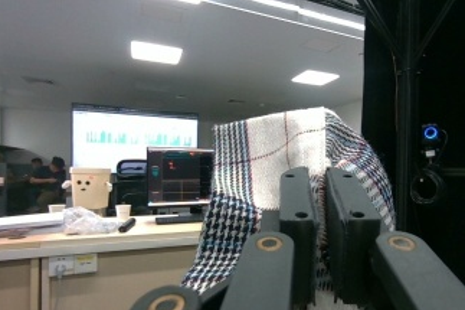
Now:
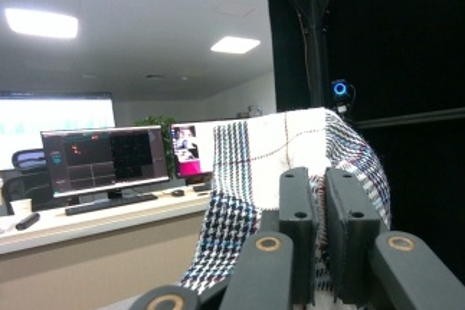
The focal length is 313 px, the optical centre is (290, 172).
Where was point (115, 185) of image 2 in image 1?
[199, 201]
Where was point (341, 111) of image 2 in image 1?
[430, 156]
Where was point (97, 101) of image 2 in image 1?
[186, 120]
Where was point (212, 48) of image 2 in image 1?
[293, 79]
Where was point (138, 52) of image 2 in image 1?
[227, 79]
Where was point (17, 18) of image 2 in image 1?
[138, 47]
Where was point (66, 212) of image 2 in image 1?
[156, 221]
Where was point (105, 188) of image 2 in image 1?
[190, 203]
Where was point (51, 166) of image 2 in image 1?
[150, 178]
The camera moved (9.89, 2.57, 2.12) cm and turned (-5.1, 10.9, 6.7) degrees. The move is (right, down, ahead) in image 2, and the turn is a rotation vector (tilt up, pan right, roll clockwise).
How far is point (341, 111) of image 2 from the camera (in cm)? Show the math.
In image 1: (430, 156)
Lens distortion: small
Corrected for the turn = (430, 156) rotated by (5.1, -10.9, -6.7) degrees = (360, 118)
Shift in x = 360 - 341 = 19 px
Pixels from centre = 360 - 290 = 70 px
Depth = (focal length * move right - pixels from centre * move ahead) / shift = (313 * 9.89 - 70 * 2.12) / 19 = (3095.57 - 148.4) / 19 = 2947.17 / 19 = 155.1 cm
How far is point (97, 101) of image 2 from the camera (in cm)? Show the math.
In image 1: (186, 120)
Lens distortion: small
Corrected for the turn = (186, 120) rotated by (5.1, -10.9, -6.7) degrees = (104, 102)
Shift in x = 104 - 97 = 7 px, too small to triangulate
Estimated depth ≈ 422.4 cm
